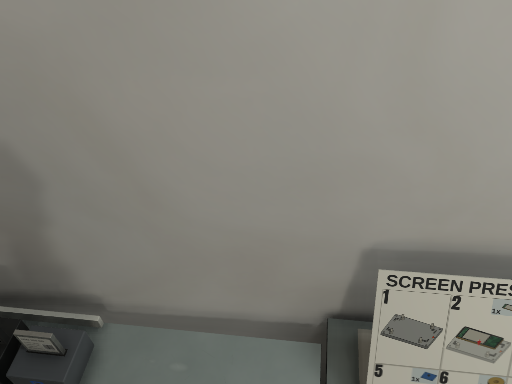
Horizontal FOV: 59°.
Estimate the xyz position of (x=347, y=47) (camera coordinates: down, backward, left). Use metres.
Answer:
(-0.162, -0.505, -0.103)

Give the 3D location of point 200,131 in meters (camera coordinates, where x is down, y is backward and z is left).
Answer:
(-0.082, -0.608, 0.075)

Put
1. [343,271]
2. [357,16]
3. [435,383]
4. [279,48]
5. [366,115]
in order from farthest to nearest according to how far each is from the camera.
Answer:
[343,271] → [435,383] → [366,115] → [279,48] → [357,16]

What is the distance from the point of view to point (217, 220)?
0.74 metres

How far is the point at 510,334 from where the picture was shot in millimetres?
678

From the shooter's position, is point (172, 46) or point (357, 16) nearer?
point (357, 16)

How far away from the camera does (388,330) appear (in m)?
0.70

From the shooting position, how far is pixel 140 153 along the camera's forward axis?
0.65 meters

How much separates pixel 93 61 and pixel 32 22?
75mm

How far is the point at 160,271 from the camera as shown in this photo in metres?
0.86

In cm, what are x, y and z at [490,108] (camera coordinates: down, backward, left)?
(-10.1, -54.7, -28.4)

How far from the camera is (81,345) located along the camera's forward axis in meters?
0.84

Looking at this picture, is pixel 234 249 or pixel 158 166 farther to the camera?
pixel 234 249

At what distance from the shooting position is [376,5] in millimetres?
470

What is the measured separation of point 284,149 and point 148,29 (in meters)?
0.23

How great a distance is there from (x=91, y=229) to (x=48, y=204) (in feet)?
0.27

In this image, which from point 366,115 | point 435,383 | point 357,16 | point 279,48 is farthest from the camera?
point 435,383

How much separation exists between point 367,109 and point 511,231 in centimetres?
33.6

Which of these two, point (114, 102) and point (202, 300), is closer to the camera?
point (114, 102)

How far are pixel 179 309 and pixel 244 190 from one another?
399mm

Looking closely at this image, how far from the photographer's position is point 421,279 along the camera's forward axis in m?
0.67

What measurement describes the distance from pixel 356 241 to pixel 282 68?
0.34 meters

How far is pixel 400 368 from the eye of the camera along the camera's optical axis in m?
0.72
